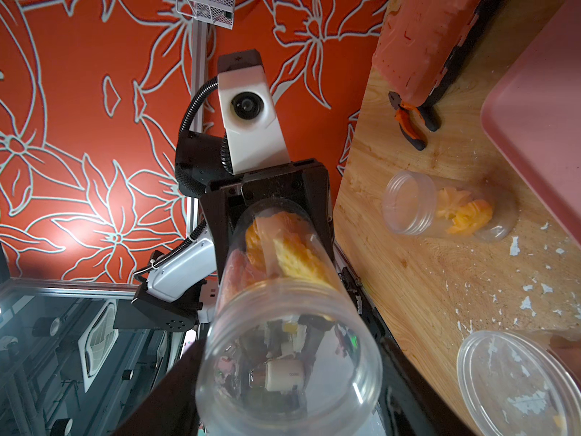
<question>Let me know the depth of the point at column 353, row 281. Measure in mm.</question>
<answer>About 581 mm</answer>
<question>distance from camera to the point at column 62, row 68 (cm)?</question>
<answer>About 55.2 cm</answer>
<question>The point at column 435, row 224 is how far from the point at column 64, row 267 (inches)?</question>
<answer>About 38.1 in</answer>
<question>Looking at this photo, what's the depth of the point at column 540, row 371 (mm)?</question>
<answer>About 135 mm</answer>
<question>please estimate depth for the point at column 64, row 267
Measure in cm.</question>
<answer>About 74.1 cm</answer>
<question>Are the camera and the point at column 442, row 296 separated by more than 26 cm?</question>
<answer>Yes</answer>
